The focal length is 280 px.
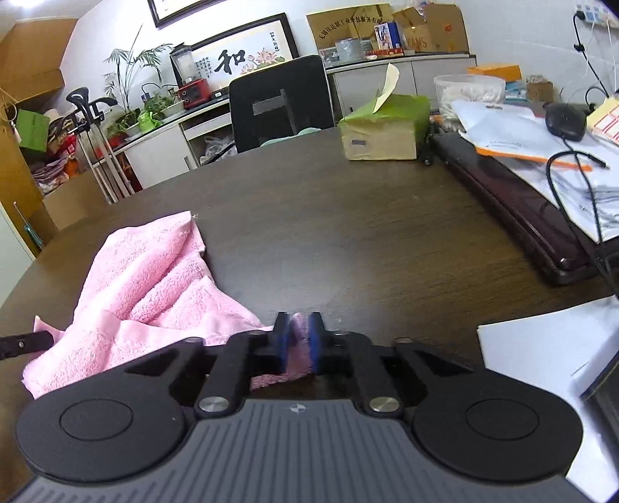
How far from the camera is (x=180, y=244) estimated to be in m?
0.26

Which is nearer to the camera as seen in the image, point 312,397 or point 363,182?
point 312,397

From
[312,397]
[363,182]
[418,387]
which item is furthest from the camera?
[363,182]

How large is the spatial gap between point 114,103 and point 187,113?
1.472ft

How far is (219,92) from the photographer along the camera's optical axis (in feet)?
5.05

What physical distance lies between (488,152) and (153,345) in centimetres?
28.5

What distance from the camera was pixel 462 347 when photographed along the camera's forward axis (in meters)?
0.13

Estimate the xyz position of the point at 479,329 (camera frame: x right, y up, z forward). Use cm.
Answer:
(9.6, -4.0, 13.0)

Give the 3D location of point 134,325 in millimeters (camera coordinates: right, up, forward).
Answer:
(-126, -54, 189)

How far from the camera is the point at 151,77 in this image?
1.50m

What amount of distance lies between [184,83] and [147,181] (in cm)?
67.6

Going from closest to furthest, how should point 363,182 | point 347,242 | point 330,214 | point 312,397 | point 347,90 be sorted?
point 312,397
point 347,242
point 330,214
point 363,182
point 347,90

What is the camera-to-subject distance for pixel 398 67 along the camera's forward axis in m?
1.14

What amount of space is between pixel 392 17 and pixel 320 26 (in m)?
0.48

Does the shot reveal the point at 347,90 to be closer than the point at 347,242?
No

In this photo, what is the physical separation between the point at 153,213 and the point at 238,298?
0.957 ft

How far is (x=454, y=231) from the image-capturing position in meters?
0.20

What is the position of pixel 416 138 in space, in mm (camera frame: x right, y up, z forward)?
(128, 130, 285)

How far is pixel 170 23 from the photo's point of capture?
4.351ft

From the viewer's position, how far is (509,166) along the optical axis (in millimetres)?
188

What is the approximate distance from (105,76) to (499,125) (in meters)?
2.40

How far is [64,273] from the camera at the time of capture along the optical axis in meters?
0.36

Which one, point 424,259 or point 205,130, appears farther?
point 205,130
